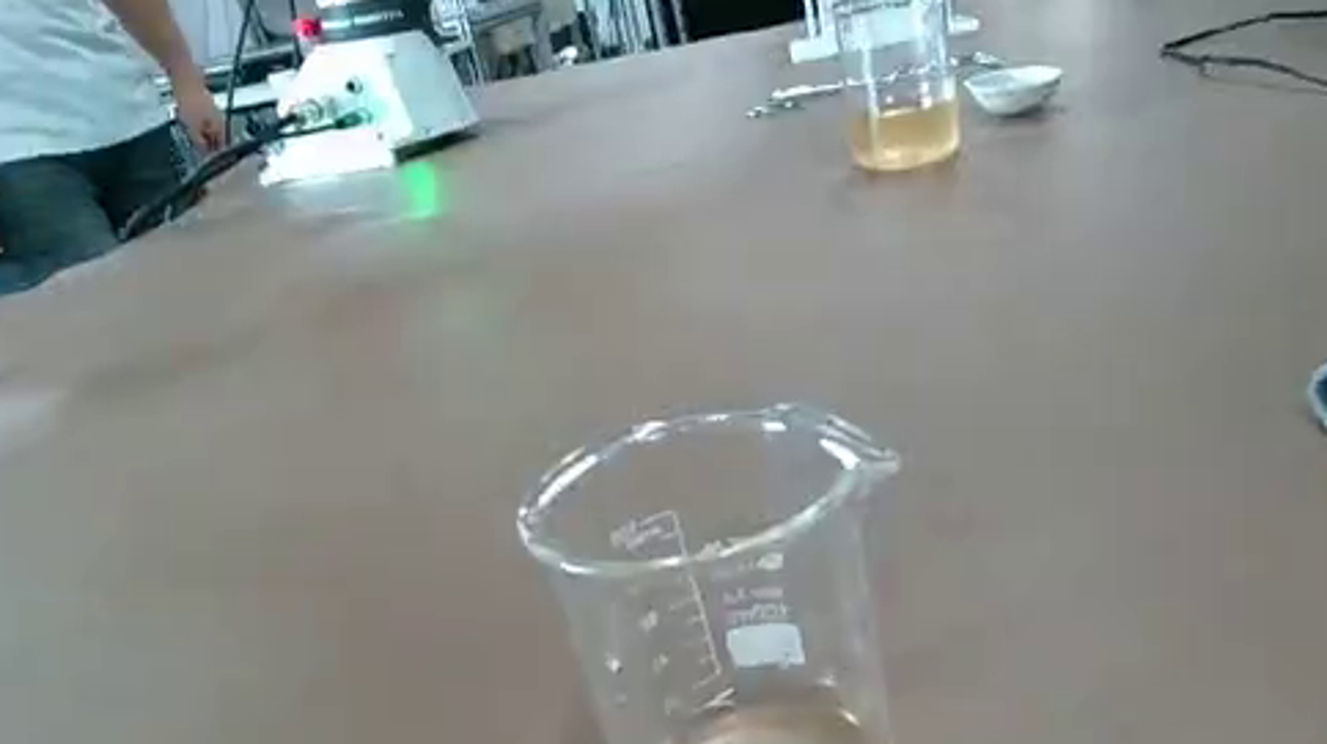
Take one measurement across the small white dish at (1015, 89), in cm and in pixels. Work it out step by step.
Real size ≈ 6.0 cm
Opposite edges: (973, 98), (1060, 83)
Apparent size = √((1060 − 973)² + (98 − 83)²) = 88 px
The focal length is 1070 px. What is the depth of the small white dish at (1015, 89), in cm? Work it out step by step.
Distance = focal length × real size / apparent size = 1070 × 6.0 / 88 = 73.0 cm
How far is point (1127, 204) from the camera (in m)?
0.527
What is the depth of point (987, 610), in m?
0.254
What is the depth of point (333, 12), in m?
1.046
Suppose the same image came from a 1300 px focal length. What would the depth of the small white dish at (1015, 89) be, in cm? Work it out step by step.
Distance = focal length × real size / apparent size = 1300 × 6.0 / 88 = 88.6 cm
